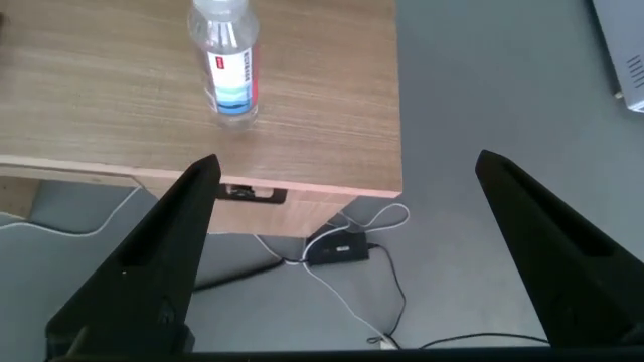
In this picture, how far from the camera is the spot at pixel [25, 17] (mm)?
Approximately 397 mm.
How far from the camera would you say the spot at pixel [475, 288] is (mm)?
Approximately 1213 mm.
Which one's nearer, the spot at pixel [350, 300] or the spot at pixel [223, 38]?
The spot at pixel [223, 38].
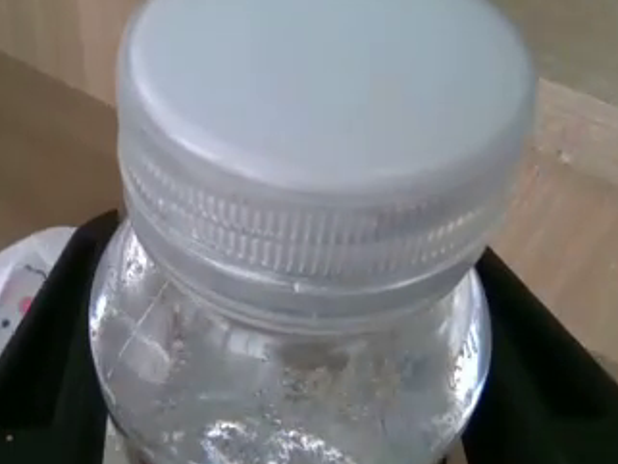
In this picture, how far from the camera is the spot at pixel [605, 312] (mm)?
Approximately 469 mm.
How far from the camera would you say the spot at pixel [590, 14] is (mm)?
Approximately 259 mm.
Which one's nearer, the spot at pixel [588, 62] or the spot at pixel [97, 29]?
The spot at pixel [588, 62].
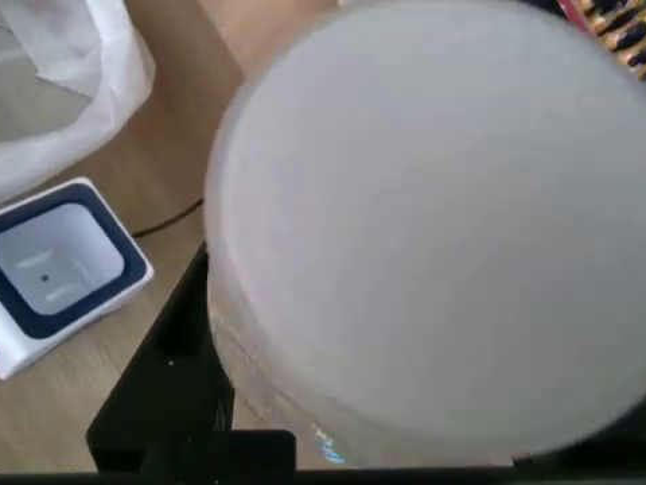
In this picture, how far from the camera is the spot at pixel [144, 117] (mm)?
Approximately 464 mm.
How far from the camera would you say the spot at pixel [185, 73] is (mm)?
Approximately 532 mm.
